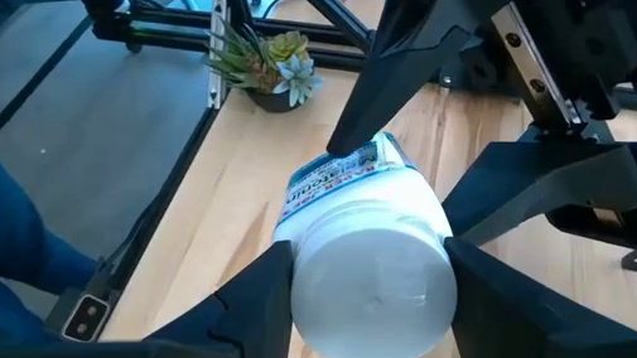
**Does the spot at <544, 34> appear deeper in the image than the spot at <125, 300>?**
nope

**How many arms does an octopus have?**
An octopus has eight arms.

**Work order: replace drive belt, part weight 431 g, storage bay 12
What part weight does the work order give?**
431 g

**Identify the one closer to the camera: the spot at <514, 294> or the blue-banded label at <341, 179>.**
spot at <514, 294>

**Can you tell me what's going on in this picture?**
Black gripper fingers surround a white bottle with a printed label above a light wooden table, with a small potted succulent arrangement and black metal framing behind it.

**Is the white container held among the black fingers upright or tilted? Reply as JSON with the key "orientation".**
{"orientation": "tilted"}

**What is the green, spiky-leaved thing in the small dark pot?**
It's a small potted arrangement of succulent-like plants.

